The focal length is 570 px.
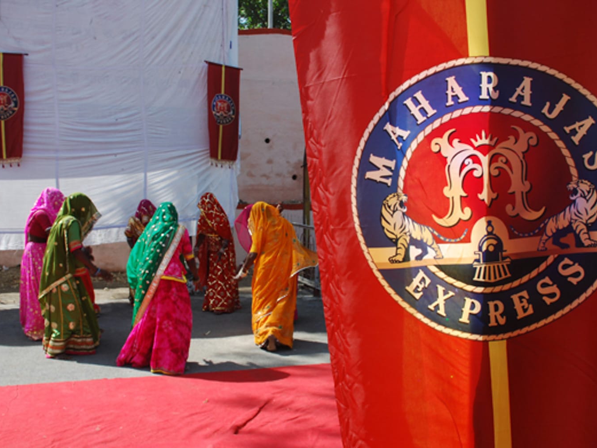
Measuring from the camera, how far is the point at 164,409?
14.1 ft

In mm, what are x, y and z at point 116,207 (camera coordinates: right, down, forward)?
(-2736, -244, 8683)

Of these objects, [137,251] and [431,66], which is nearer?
[431,66]

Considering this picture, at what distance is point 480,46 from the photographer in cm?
127

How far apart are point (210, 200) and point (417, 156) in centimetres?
699

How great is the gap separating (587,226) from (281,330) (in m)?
4.99

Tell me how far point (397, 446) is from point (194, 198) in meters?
7.84

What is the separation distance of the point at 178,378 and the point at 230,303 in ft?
9.79

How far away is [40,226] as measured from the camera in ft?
20.6

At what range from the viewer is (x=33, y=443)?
366cm

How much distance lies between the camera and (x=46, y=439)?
12.2 ft

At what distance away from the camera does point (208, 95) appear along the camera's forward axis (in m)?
8.85

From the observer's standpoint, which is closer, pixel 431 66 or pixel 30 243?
pixel 431 66

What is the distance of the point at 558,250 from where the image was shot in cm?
133

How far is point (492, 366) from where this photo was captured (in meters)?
1.31

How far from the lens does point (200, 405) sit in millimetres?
4383

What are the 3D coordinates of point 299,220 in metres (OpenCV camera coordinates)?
(0.01, -0.08, 11.56)

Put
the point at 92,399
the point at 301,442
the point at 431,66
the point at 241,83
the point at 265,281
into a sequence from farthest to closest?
the point at 241,83, the point at 265,281, the point at 92,399, the point at 301,442, the point at 431,66

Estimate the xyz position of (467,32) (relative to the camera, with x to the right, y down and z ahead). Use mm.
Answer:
(377, -427, 1272)

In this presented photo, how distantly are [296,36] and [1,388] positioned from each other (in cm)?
460

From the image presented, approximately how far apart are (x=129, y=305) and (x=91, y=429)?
4667mm

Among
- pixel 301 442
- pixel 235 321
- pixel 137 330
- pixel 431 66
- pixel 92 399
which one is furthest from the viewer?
pixel 235 321

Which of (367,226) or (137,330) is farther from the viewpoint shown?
(137,330)
